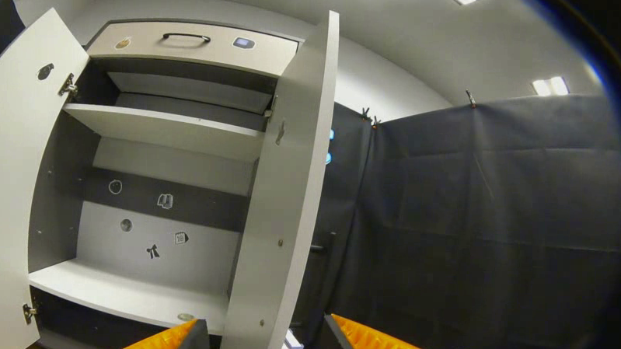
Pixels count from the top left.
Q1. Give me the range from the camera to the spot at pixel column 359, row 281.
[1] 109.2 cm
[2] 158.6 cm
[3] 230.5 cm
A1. [1]

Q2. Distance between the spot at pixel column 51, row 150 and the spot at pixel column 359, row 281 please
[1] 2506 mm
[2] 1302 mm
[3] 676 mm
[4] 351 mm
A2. [2]

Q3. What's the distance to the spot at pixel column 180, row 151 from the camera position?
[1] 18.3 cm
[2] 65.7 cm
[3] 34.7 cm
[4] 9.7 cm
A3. [2]

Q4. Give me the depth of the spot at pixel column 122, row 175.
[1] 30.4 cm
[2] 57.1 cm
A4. [2]

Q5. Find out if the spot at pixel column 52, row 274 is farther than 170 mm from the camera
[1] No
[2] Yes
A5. [2]

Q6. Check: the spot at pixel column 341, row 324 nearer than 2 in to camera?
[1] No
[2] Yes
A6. [1]

